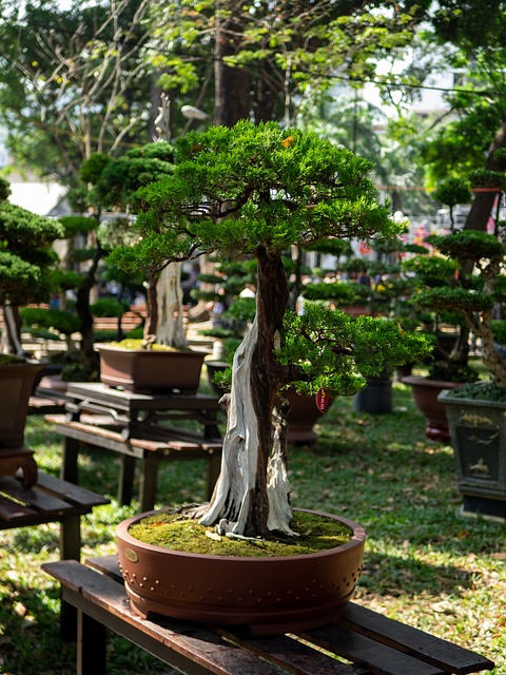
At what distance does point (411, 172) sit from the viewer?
46.7 meters

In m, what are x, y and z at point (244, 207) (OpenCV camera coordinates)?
(-0.03, -0.39, 2.78)

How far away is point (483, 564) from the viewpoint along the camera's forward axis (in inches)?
198

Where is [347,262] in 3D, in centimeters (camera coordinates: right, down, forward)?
(123, -98, 1210)

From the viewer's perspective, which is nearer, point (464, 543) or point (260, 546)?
point (260, 546)

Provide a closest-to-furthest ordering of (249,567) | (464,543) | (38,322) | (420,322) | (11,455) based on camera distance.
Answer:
1. (249,567)
2. (11,455)
3. (464,543)
4. (38,322)
5. (420,322)

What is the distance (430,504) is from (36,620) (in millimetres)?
3105

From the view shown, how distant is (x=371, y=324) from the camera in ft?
9.57

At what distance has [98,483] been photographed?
6.95m

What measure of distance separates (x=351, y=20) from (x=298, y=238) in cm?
882

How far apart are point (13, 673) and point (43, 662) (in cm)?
17

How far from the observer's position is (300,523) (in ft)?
10.2

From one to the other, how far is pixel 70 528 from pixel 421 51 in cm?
1457

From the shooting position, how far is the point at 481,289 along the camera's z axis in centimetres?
761

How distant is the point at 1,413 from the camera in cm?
451

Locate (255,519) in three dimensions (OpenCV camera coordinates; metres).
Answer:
(0.01, 0.57, 2.93)

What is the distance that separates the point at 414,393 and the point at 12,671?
5.83 m

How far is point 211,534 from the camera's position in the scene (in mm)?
2906

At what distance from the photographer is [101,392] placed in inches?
250

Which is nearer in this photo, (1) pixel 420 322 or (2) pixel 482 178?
(2) pixel 482 178

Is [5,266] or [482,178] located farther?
[482,178]

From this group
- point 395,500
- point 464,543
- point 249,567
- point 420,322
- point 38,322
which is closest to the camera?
point 249,567

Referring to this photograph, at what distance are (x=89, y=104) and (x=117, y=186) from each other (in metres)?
9.53
